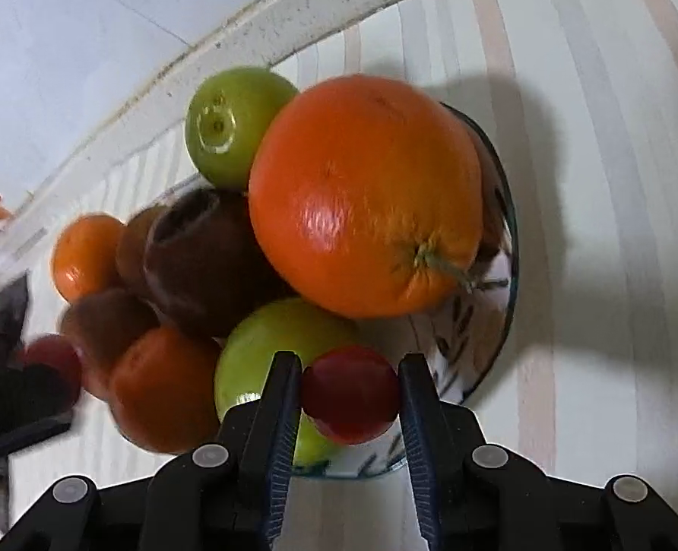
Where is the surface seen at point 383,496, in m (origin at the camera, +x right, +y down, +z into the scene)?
(0.017, 0.088, 0.173)

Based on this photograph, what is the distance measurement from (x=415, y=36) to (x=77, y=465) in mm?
425

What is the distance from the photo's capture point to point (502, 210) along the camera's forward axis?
0.14m

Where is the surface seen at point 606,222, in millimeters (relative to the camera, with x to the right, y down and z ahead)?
(94, -18, 147)

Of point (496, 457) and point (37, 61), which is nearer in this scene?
point (496, 457)

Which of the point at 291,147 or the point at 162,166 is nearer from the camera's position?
the point at 291,147

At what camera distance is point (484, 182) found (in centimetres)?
14.2

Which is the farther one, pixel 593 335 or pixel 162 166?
pixel 162 166

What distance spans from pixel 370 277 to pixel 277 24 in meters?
0.22

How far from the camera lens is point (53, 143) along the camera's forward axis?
416 mm

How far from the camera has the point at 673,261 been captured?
5.03 inches

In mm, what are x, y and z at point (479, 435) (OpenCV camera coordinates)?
(29, 33, 90)

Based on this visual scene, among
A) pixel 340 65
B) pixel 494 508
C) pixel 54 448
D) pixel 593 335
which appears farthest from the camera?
pixel 54 448

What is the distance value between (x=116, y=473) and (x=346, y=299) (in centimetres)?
27.4

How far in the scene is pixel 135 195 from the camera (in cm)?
39.3

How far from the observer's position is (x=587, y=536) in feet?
0.22

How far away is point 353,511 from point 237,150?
6.05 inches

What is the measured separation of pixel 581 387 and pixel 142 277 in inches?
8.26

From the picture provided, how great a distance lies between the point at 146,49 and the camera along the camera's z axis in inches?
11.88

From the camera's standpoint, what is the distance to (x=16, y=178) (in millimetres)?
485

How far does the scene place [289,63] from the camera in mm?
292

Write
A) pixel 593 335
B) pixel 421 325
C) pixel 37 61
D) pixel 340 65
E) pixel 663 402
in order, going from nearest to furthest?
1. pixel 663 402
2. pixel 593 335
3. pixel 421 325
4. pixel 340 65
5. pixel 37 61

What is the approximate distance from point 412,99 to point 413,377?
7.7cm
